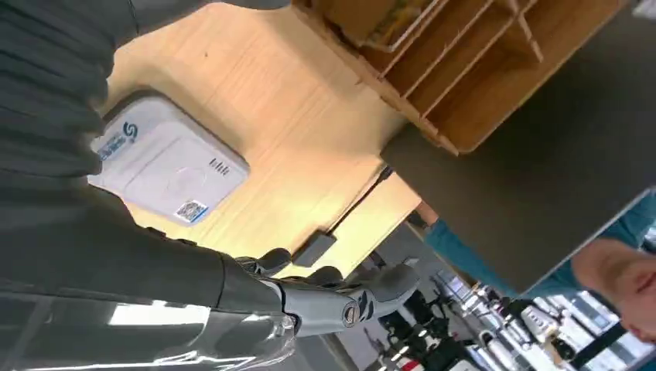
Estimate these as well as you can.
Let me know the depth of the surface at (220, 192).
approximately 321 mm
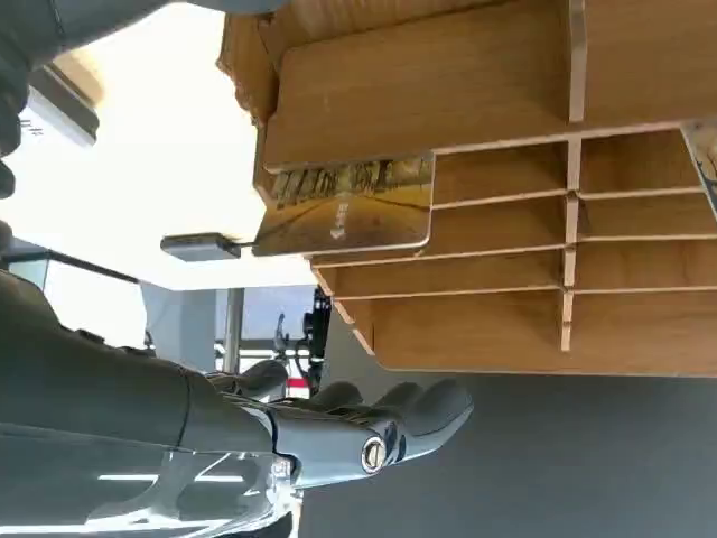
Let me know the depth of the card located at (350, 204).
approximately 147 mm
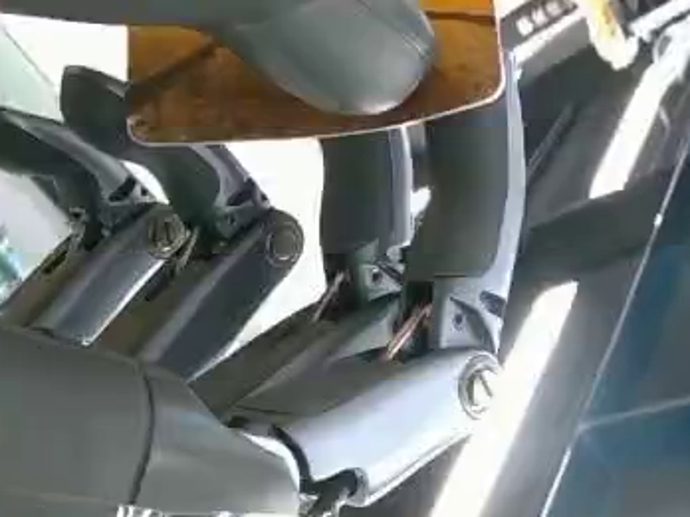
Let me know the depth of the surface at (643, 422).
approximately 2401 mm
